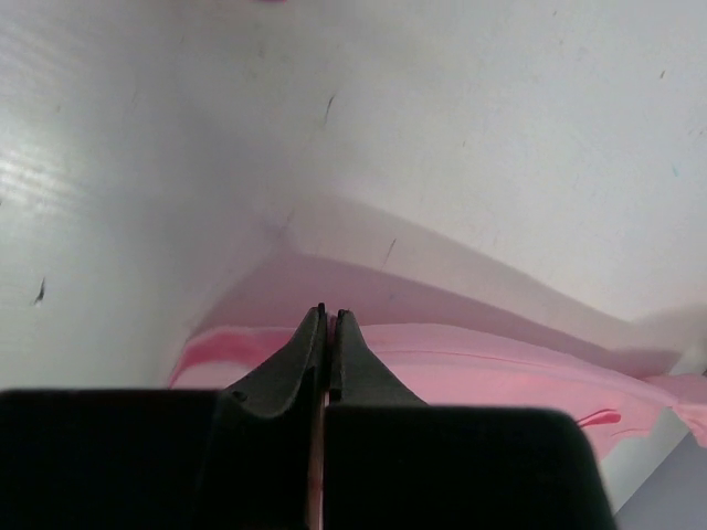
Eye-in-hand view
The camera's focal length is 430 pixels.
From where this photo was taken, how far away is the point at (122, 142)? about 6.4 in
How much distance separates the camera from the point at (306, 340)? about 4.4 in
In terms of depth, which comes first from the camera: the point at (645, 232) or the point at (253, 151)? the point at (253, 151)
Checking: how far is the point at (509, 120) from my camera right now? about 9.3 in
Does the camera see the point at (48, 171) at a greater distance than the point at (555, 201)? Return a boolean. false
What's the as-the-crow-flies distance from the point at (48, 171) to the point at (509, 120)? about 8.6 in
